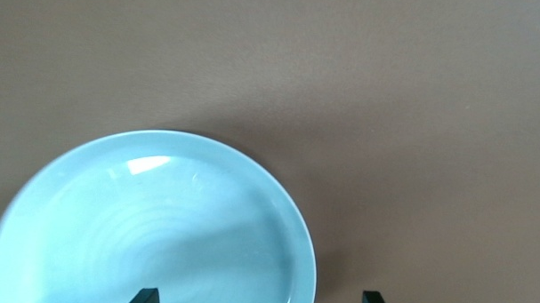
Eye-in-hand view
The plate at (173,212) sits 9 centimetres from the gripper's fingertips.
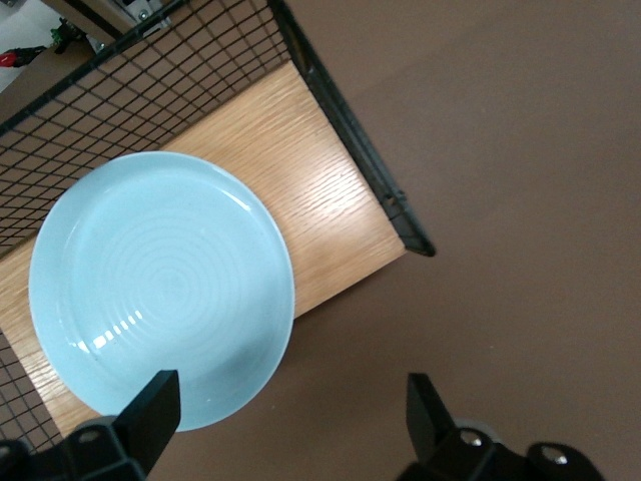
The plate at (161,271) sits 15 centimetres from the gripper's fingertips.
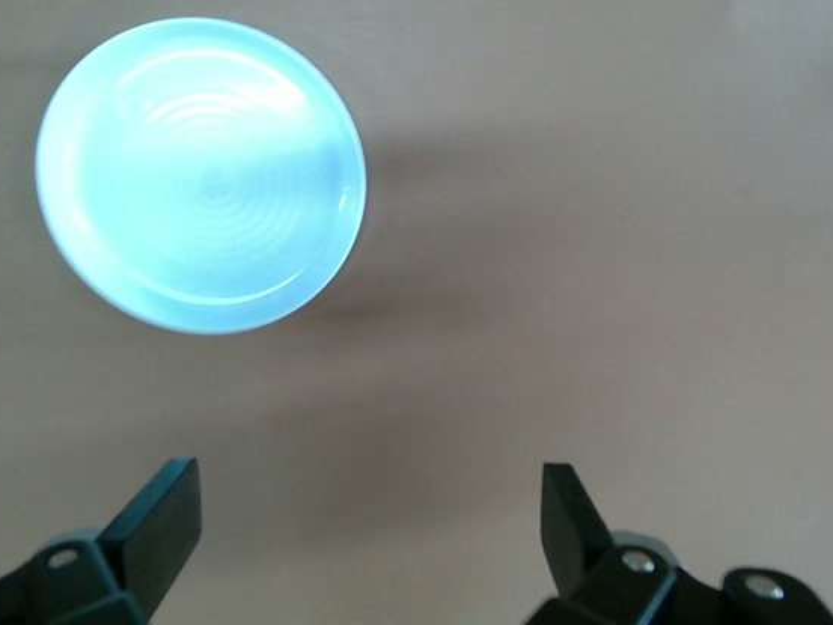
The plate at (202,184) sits 26 centimetres from the gripper's fingertips.
